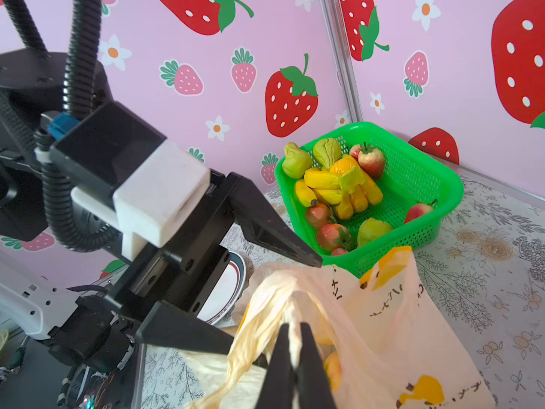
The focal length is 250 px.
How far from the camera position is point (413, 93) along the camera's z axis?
551 mm

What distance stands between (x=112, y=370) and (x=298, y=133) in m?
0.674

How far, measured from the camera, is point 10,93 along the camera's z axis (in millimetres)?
140

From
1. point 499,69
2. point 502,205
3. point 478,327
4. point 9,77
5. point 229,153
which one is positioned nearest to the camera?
point 9,77

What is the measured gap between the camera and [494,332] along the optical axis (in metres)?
0.290

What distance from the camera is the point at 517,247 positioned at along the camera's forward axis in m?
0.342

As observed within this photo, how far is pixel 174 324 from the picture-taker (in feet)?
0.473

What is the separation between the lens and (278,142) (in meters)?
0.769

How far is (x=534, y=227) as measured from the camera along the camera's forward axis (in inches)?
13.74

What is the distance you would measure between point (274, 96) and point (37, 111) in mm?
627

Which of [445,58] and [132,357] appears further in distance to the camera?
[132,357]

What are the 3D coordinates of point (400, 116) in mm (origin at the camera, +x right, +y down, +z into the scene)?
(337, -218, 624)

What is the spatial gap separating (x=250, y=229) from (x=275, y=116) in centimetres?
59.3

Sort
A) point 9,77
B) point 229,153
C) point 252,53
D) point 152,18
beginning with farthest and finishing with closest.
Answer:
point 229,153, point 252,53, point 152,18, point 9,77

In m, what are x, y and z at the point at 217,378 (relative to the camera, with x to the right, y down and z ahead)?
(-0.029, 0.088, 0.144)

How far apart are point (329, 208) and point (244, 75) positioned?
410mm

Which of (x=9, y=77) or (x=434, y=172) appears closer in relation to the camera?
(x=9, y=77)

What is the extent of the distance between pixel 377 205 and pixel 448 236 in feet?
0.464

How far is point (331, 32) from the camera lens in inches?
26.37

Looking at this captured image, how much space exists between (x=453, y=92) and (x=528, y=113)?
133mm

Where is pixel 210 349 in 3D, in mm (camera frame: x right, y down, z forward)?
(-33, 75, 145)

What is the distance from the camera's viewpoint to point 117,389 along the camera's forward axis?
1.560 feet

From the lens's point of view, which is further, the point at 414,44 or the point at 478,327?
the point at 414,44
